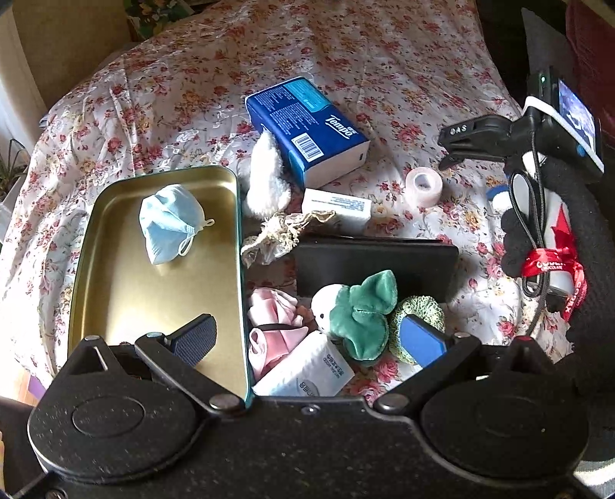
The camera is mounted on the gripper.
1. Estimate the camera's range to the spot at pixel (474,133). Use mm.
Along the camera's viewing axis, the spot at pixel (474,133) is 202mm out.
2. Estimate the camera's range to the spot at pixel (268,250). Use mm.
Along the camera's viewing axis, the spot at pixel (268,250) is 284mm out.
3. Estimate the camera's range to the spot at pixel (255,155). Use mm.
Along the camera's viewing axis, the spot at pixel (255,155) is 337mm out.
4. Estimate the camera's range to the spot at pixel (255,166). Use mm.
Along the camera's viewing axis, the spot at pixel (255,166) is 327mm out.
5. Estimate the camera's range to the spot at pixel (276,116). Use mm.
Along the camera's viewing axis, the spot at pixel (276,116) is 331mm out.
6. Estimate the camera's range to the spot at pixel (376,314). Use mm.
Along the camera's viewing axis, the spot at pixel (376,314) is 236mm out.
